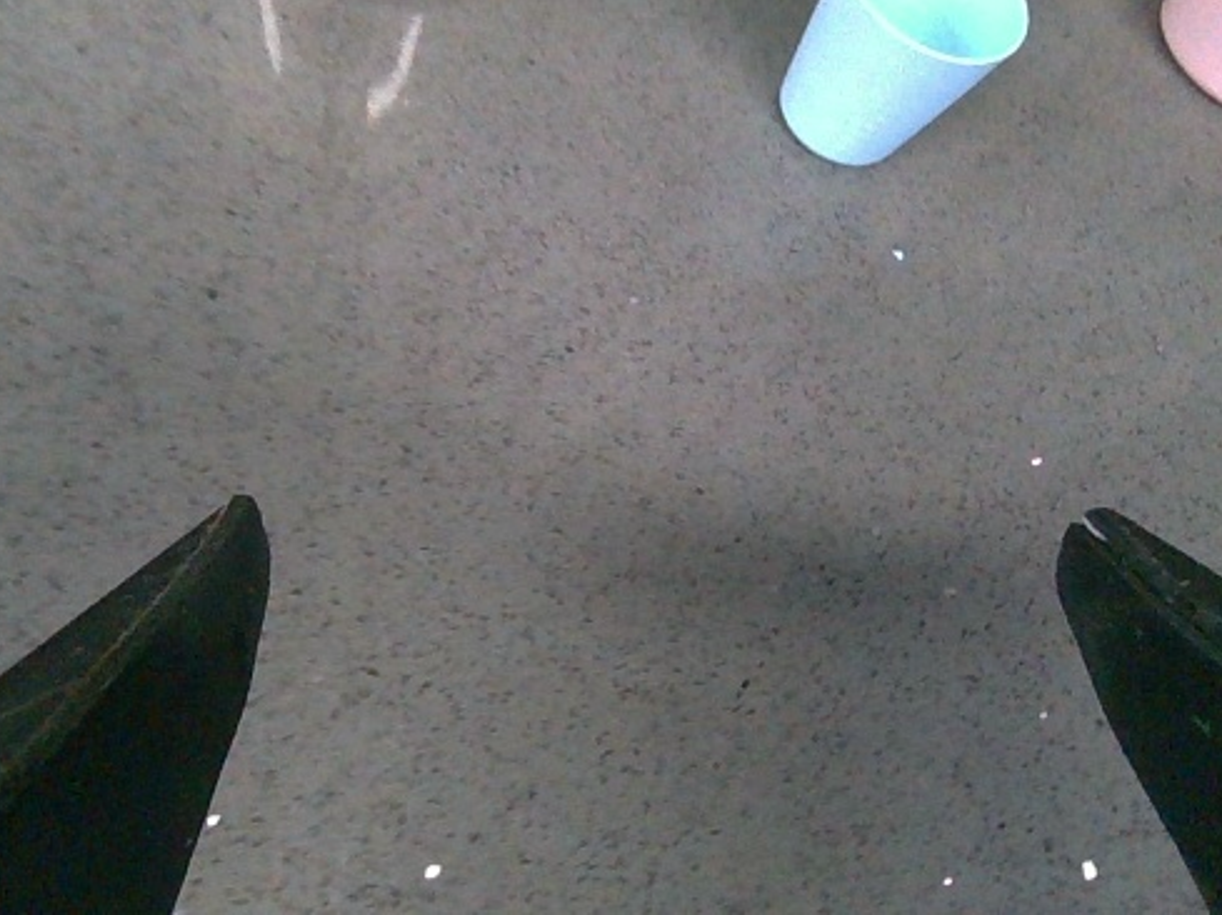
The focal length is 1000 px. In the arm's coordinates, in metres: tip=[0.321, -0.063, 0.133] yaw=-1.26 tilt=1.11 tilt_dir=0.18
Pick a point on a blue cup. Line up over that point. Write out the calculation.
Blue cup: pixel (920, 13)
Spot straight below the gripper: (375, 804)
Offset right in the image ≈ 0.184 m
Offset up in the image ≈ 0.303 m
Image right, in the arm's axes = (cos(yaw), sin(yaw)) = (cos(-1.26), sin(-1.26)) = (0.306, -0.952)
Image up, in the arm's axes = (-sin(yaw), cos(yaw)) = (0.952, 0.306)
Move = offset right * image right + offset up * image up = 0.184 * (0.306, -0.952) + 0.303 * (0.952, 0.306) = (0.345, -0.082) m
New position = tip + move = (0.321, -0.063) + (0.345, -0.082) = (0.666, -0.145) m
Length of the move = sqrt(0.345^2 + (-0.082)^2) = 0.355 m
Lined up before moving (within 0.02 m)? 0.355 >= 0.02, so no
